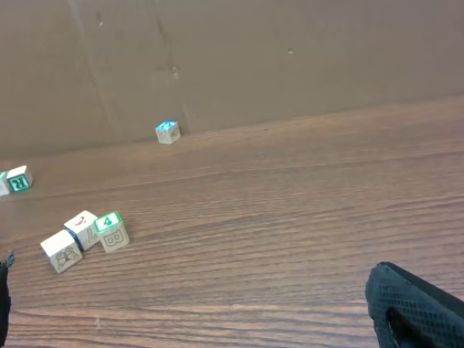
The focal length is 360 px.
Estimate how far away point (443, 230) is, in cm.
31.9
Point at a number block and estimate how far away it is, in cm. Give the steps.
Location: (109, 228)
Edge pixels: (105, 215), (119, 247)
Apparent span = sqrt((119 - 105)^2 + (247 - 215)^2) = 35 px
Physical span ≈ 4.0 cm
Depth = focal length * physical span / apparent span = 360 * 4.0 / 35 = 41.1 cm
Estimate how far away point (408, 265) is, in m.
0.296
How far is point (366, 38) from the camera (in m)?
0.531
